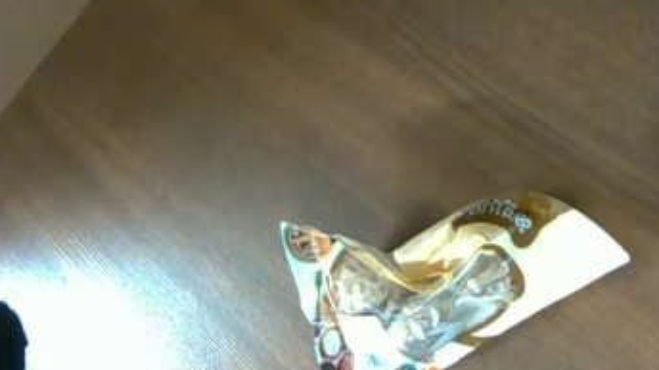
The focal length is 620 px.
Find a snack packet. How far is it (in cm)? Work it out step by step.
Location: (405, 307)
Edges: (312, 325), (610, 237)
Apparent size = √((610 - 312)² + (325 - 237)²) = 311 px
Actual size ≈ 19.7 cm
Depth = focal length · actual size / apparent size = 620 · 19.7 / 311 = 39.3 cm
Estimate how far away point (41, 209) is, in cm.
52.9
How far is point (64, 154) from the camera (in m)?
0.540
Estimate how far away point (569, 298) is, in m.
0.414
